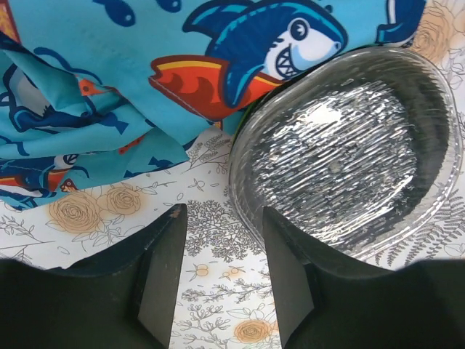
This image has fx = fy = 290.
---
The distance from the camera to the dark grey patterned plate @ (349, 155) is 7.5 in.
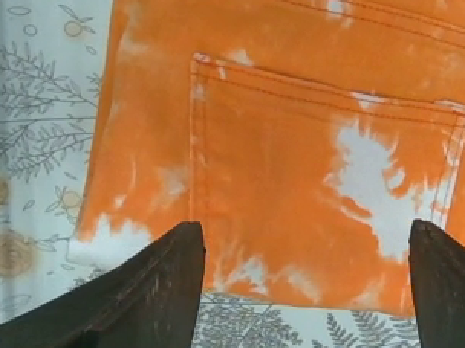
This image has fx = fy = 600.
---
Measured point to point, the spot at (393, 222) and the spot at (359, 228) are 0.8 in apart.
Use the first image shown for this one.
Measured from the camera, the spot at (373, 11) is 5.2 in away.
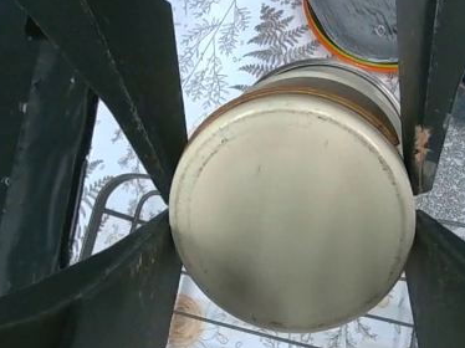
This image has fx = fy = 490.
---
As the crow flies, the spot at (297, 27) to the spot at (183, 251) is 13.1 in.
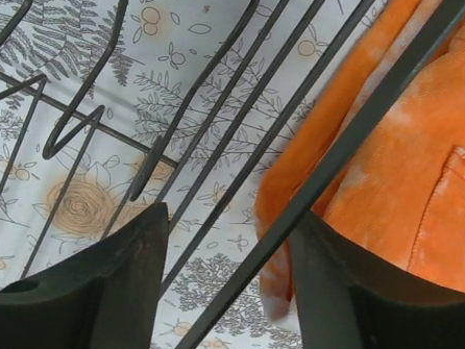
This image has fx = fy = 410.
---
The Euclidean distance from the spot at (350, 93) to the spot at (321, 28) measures 1.4 in.
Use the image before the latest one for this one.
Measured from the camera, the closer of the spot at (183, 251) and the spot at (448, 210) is the spot at (183, 251).
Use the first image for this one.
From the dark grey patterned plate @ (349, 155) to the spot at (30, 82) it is 7.3 in.
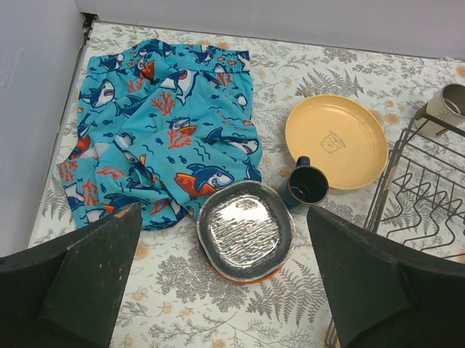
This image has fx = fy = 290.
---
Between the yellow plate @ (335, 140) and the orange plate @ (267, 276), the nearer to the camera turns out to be the orange plate.
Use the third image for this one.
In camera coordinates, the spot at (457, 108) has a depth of 13.2 in.
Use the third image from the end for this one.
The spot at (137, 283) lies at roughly 4.4 in from the camera.
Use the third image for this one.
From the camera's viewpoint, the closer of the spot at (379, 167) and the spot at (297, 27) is the spot at (379, 167).
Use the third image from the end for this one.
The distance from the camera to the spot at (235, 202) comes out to 4.9 in.
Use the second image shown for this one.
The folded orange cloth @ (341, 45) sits 11.6 in from the camera.
